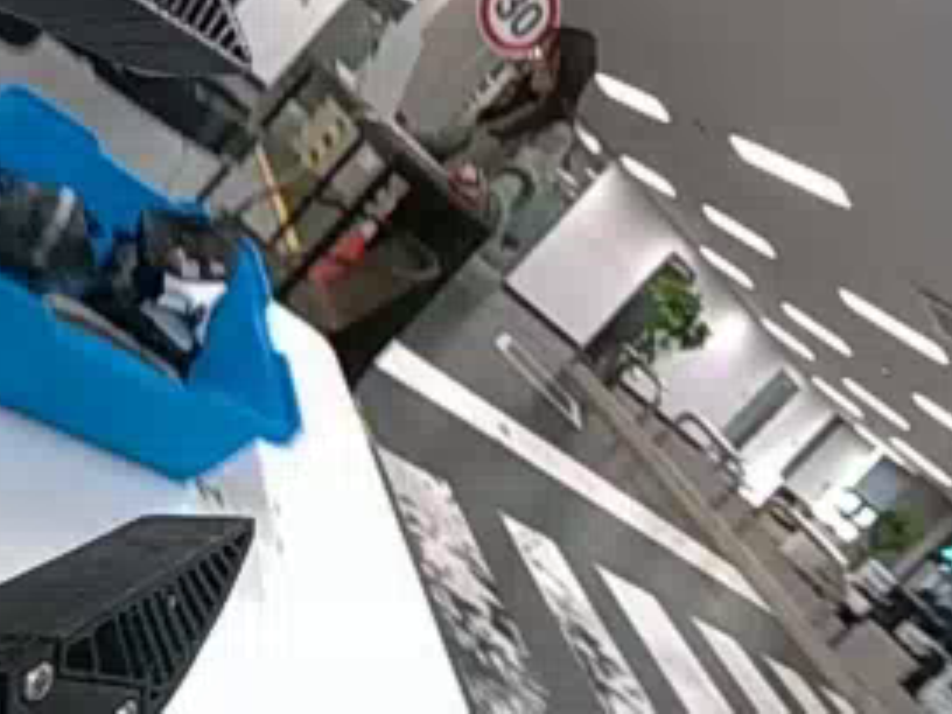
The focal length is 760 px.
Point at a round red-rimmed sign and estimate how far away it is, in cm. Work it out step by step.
Position in the image: (519, 8)
Edge pixels: (481, 8), (561, 8)
Size in the image = 561 - 481 = 80 px
Physical size ≈ 40.6 cm
Depth = focal length × physical size / size in the image = 760 × 40.6 / 80 = 385.7 cm
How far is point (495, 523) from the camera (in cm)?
313.6
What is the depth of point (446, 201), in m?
1.926
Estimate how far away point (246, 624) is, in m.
0.415
